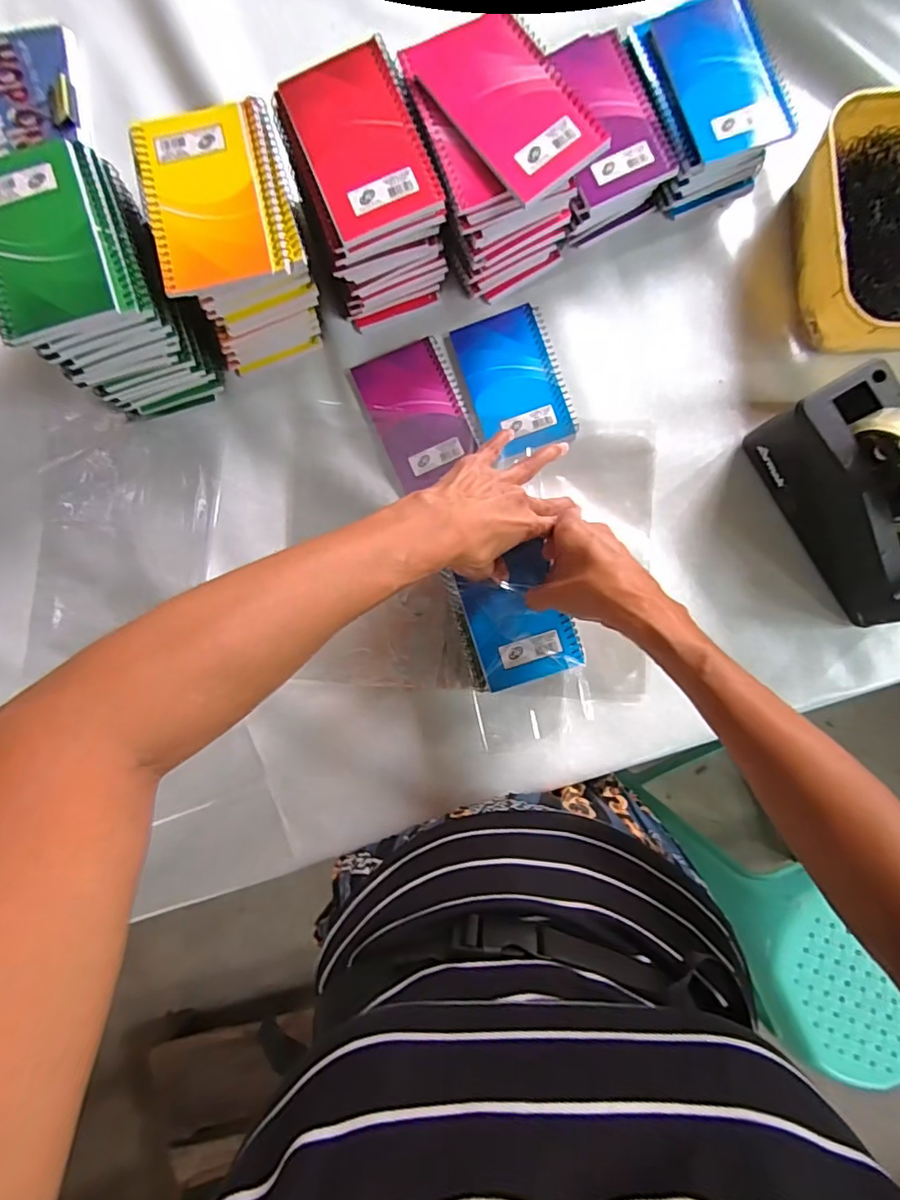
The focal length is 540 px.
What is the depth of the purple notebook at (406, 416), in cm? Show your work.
Edges: (384, 354), (442, 476)
Real span ≈ 12.7 cm
Apparent span = √((442 - 384)² + (476 - 354)²) = 135 px
Depth = focal length · real span / apparent span = 540 · 12.7 / 135 = 50.8 cm
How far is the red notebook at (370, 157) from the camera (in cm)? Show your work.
Edges: (321, 61), (393, 232)
Real span ≈ 13.6 cm
Apparent span = √((393 - 321)² + (232 - 61)²) = 186 px
Depth = focal length · real span / apparent span = 540 · 13.6 / 186 = 39.5 cm
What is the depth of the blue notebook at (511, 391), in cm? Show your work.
Edges: (487, 317), (536, 450)
Real span ≈ 13.2 cm
Apparent span = √((536 - 487)² + (450 - 317)²) = 142 px
Depth = focal length · real span / apparent span = 540 · 13.2 / 142 = 50.2 cm
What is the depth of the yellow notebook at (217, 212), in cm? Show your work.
Edges: (194, 110), (236, 284)
Real span ≈ 13.3 cm
Apparent span = √((236 - 194)² + (284 - 110)²) = 179 px
Depth = focal length · real span / apparent span = 540 · 13.3 / 179 = 40.1 cm
